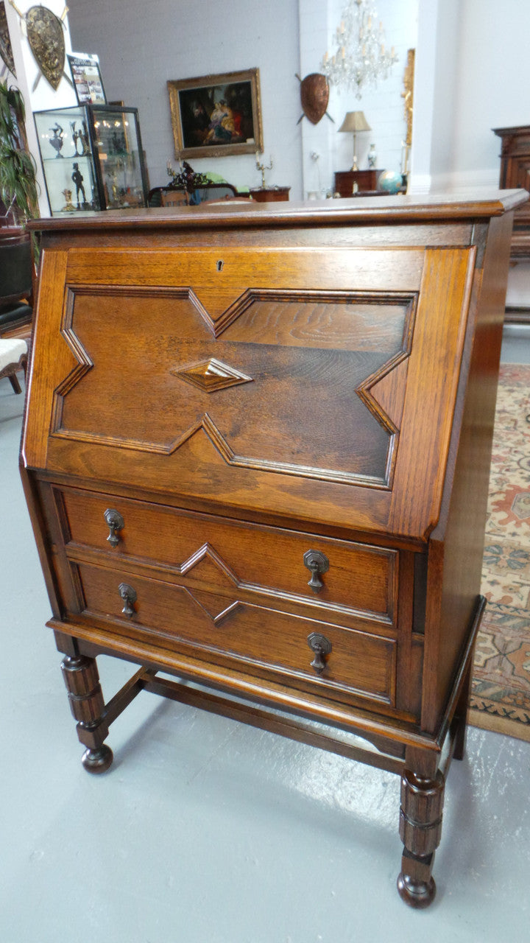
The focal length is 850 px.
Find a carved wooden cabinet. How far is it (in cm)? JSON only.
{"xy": [277, 468], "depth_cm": 129.8}
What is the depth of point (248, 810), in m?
1.742
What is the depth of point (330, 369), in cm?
126.1
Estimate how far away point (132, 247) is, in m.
1.414
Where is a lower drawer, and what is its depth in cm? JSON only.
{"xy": [241, 632], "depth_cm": 148.9}
